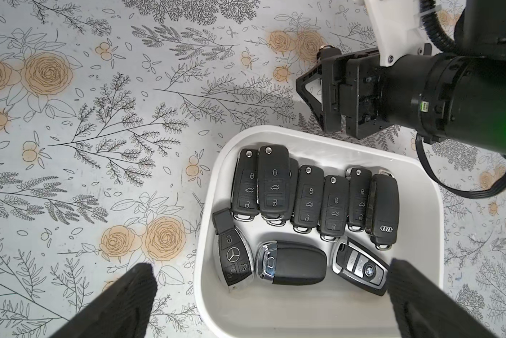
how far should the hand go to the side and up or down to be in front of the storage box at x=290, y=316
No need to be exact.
Move the gripper 22 millimeters to the right and 157 millimeters down.

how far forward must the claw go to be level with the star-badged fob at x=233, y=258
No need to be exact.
The star-badged fob at x=233, y=258: 100 millimeters.

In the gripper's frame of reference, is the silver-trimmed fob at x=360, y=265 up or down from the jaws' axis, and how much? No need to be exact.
The TCP, moving up or down in gripper coordinates to center on the silver-trimmed fob at x=360, y=265, needs to go 162 millimeters down.

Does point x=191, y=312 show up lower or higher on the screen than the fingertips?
Point x=191, y=312 is lower in the image.

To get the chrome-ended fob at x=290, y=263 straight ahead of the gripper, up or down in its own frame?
In the tool frame, the vertical direction toward the chrome-ended fob at x=290, y=263 is down.

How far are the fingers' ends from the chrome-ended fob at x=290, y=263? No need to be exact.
The fingertips are 180 millimeters from the chrome-ended fob at x=290, y=263.

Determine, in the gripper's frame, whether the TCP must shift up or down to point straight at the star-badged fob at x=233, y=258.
In the gripper's frame, the vertical direction toward the star-badged fob at x=233, y=258 is down.

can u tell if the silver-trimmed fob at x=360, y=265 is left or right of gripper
Looks like right.

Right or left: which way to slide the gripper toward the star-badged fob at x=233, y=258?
That's left.

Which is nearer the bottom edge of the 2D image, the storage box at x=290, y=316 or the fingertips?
The storage box at x=290, y=316 is closer to the bottom edge than the fingertips.

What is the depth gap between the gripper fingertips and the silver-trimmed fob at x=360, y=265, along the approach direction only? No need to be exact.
Approx. 121 millimeters.

